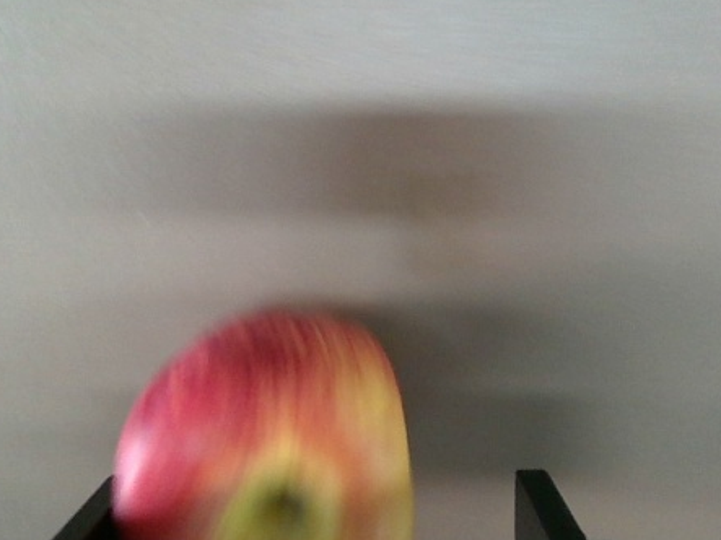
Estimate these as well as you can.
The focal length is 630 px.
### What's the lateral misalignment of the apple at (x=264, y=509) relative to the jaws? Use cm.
Left by 1.2 centimeters.

